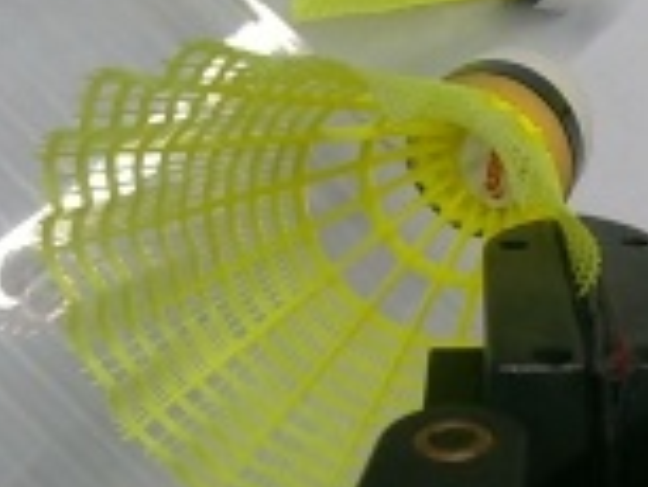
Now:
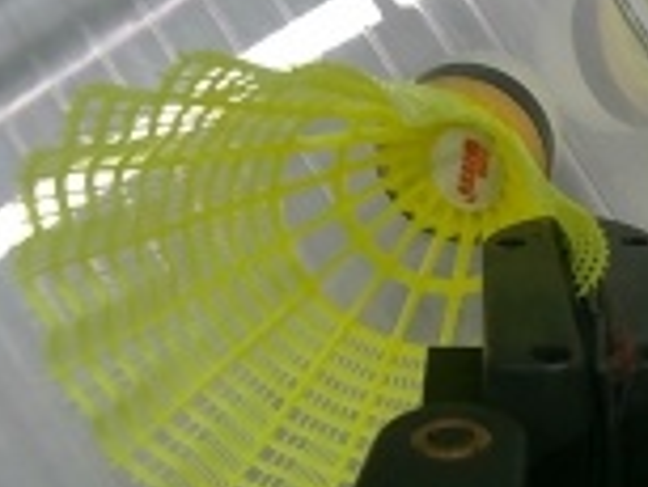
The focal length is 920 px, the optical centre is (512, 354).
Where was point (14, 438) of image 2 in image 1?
out of view
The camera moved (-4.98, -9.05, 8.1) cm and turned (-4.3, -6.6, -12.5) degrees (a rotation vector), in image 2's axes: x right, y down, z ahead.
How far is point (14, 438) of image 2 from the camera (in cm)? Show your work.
Same point in image 1: out of view, so can't triangulate
Estimated depth ≈ 16.0 cm
